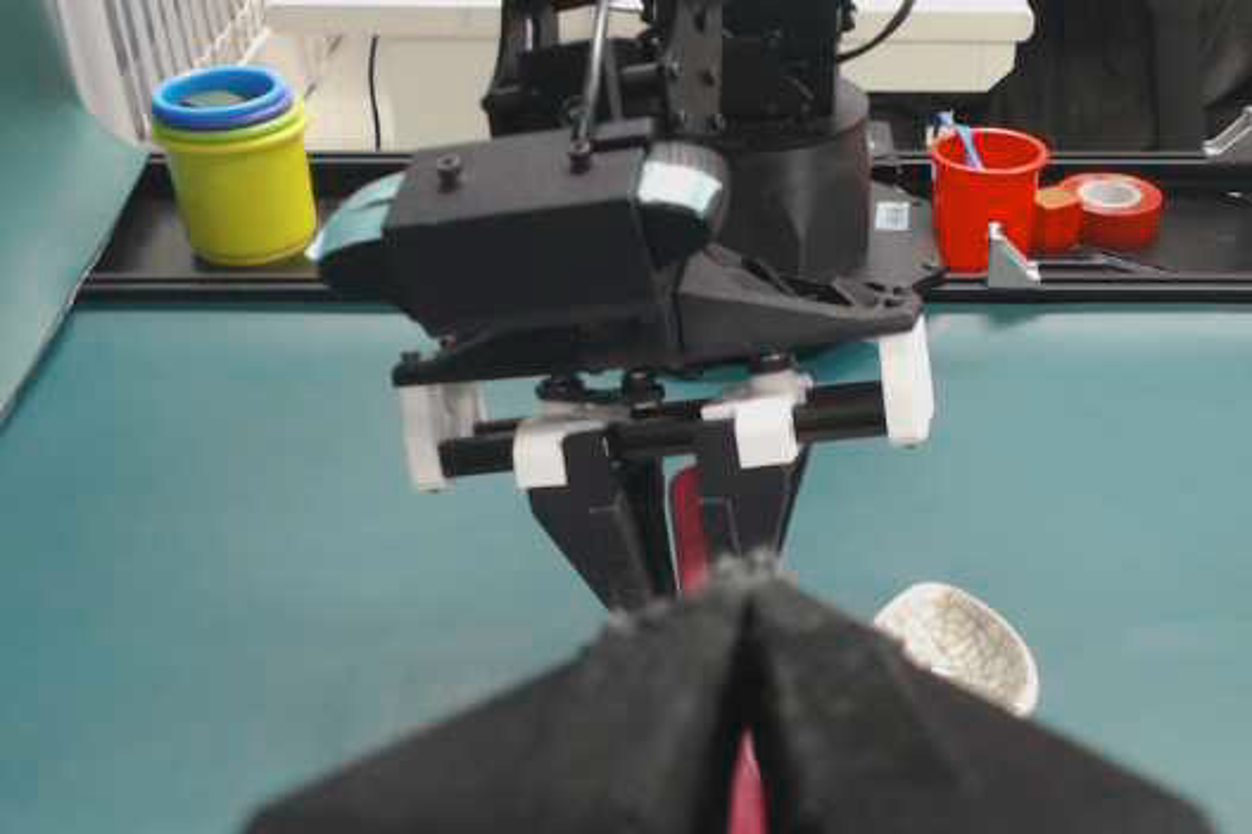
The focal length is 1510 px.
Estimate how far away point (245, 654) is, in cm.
58.6
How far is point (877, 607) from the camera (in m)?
0.608
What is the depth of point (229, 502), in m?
0.668
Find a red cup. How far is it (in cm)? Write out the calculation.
Location: (975, 200)
Opposite edges: (934, 200), (1032, 200)
Span in the image = 1032 - 934 = 98 px
Real span ≈ 5.5 cm
Distance from the camera = focal length * real span / span in the image = 1510 * 5.5 / 98 = 84.7 cm
